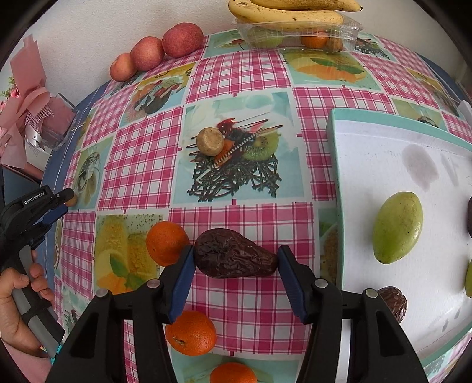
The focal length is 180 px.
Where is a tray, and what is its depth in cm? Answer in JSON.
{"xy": [376, 149], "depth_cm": 12.2}
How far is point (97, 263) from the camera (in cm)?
16.5
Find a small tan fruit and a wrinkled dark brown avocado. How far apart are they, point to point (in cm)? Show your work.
Small tan fruit: pixel (210, 138), depth ≈ 14.5 cm
Wrinkled dark brown avocado: pixel (223, 253), depth ≈ 10.6 cm
Offset in the image plane ≈ 8.5 cm
Depth offset = 14.5 - 10.6 = 3.9 cm
Distance = √(offset in the image plane² + depth offset²) = √(8.5² + 3.9²) = 9.4 cm
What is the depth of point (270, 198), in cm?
13.8
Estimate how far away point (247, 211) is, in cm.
14.0
